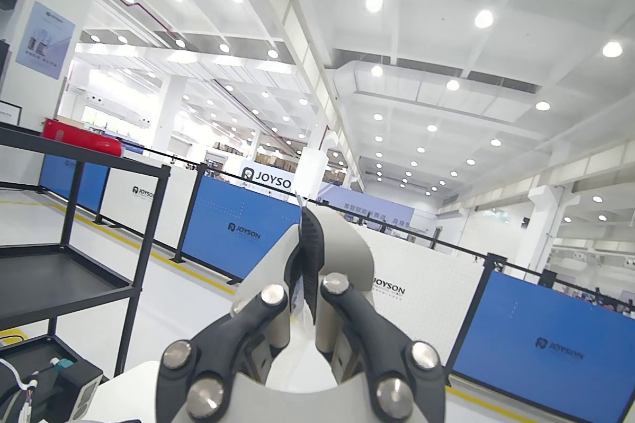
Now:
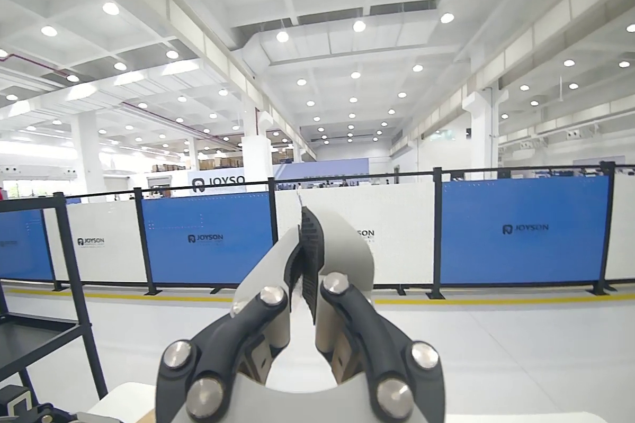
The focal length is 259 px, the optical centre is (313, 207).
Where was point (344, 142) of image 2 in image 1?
[396, 185]
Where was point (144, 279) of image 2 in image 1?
[174, 245]
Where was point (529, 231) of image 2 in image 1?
[561, 352]
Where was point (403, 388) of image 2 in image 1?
on the gripper
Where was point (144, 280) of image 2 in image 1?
[174, 246]
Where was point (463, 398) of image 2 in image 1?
out of view
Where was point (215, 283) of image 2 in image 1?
[233, 275]
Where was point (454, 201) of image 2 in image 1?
[495, 292]
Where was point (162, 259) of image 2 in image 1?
[197, 234]
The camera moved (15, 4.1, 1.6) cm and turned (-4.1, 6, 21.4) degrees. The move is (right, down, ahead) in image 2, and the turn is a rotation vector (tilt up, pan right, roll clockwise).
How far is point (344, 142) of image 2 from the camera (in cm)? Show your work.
Same point in image 1: (396, 185)
Lens distortion: small
Without the rotation = (396, 185) rotated by (4.1, -6, -21.4) degrees = (352, 144)
Shift in x = 352 - 344 = 8 px, too small to triangulate
Estimated depth: about 639.2 cm
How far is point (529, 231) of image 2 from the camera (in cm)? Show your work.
Same point in image 1: (561, 352)
Lens distortion: too large to triangulate
Estimated depth: about 210.2 cm
